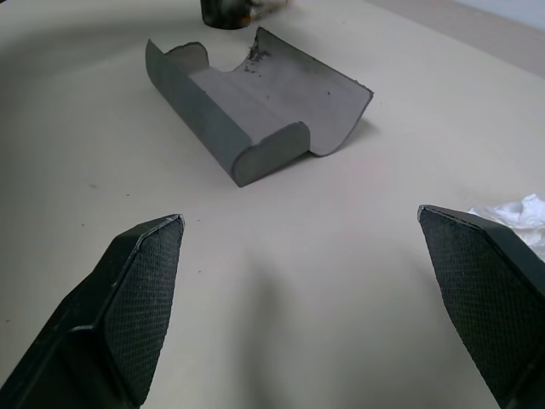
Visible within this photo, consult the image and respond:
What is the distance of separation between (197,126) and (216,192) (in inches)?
2.18

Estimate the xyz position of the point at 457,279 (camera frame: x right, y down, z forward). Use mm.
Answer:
(45, 19, 81)

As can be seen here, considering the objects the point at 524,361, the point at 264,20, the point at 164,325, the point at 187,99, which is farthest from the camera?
the point at 264,20

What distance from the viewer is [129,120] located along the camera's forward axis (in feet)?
0.820

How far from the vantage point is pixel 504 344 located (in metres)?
0.064

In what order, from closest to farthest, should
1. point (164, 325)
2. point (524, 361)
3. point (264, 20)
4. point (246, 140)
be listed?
point (524, 361) < point (164, 325) < point (246, 140) < point (264, 20)

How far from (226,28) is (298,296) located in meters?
0.366

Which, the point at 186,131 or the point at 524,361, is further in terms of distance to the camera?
the point at 186,131

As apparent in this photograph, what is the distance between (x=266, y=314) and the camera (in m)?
0.149

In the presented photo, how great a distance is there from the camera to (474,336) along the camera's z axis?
0.074 meters

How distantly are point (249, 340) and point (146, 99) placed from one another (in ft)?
0.706

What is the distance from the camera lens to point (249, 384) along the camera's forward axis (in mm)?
128

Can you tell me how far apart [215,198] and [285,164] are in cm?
5.7

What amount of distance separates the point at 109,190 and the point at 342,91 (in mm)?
174

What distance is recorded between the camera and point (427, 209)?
98 mm

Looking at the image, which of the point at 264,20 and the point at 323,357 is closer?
the point at 323,357

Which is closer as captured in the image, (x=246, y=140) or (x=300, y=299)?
(x=300, y=299)

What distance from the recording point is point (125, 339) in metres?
0.062

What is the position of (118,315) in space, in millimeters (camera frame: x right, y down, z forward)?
(-27, 21, 61)

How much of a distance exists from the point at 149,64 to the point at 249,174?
14.2 centimetres

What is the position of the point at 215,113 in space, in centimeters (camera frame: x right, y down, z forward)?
(-3.4, -5.4, 20.9)

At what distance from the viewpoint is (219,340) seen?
13.9cm

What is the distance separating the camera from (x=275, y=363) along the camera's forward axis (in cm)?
13.5
